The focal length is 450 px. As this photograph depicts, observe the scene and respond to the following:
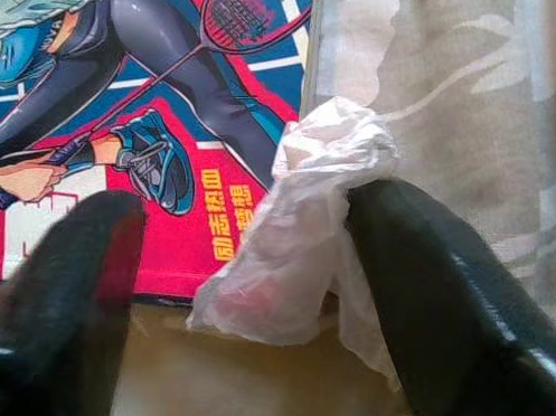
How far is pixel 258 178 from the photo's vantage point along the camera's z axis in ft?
0.409

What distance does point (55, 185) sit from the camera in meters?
0.147

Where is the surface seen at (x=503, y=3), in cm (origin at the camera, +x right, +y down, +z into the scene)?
(6.3, -5.7, 13.1)

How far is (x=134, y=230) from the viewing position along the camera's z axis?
89 millimetres

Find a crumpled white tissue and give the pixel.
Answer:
[298, 225]

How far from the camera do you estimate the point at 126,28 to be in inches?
6.30

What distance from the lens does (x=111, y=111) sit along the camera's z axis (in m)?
0.150

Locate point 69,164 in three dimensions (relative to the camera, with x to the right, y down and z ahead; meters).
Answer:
(-0.070, -0.014, 0.148)

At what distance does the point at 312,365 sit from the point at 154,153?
0.077m

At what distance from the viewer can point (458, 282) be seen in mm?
64

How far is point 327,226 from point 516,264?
4.4 centimetres

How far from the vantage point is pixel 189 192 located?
0.428ft

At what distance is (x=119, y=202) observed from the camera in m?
0.085

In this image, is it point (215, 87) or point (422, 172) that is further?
point (215, 87)

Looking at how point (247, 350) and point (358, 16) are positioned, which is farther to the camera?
point (358, 16)

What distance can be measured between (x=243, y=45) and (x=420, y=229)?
0.094 metres

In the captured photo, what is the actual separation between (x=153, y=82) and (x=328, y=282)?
8.9 cm

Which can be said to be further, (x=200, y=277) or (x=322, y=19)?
(x=322, y=19)
